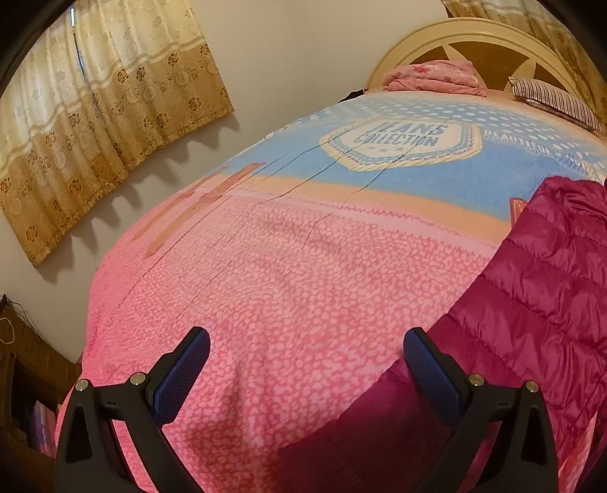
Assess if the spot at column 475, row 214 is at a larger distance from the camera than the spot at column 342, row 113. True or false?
False.
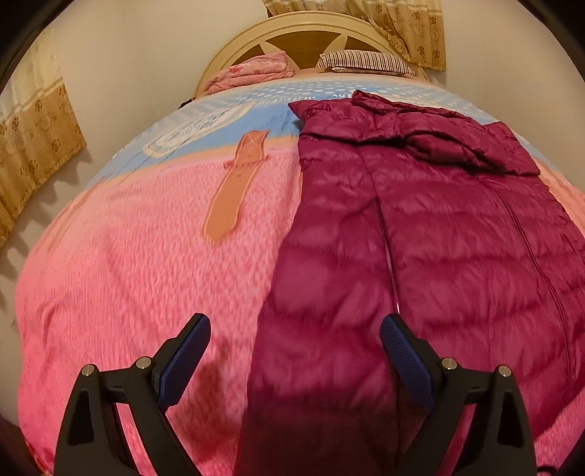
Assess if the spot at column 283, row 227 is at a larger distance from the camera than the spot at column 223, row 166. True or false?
False.
